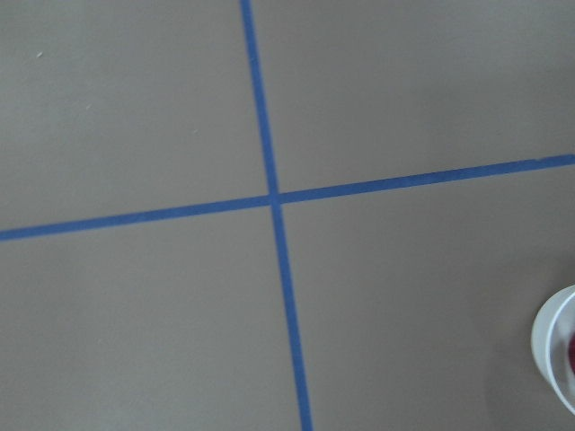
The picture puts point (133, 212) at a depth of 0.379 metres.
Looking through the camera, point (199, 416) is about 0.369 metres away.
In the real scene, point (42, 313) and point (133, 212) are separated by 0.124 metres, point to point.
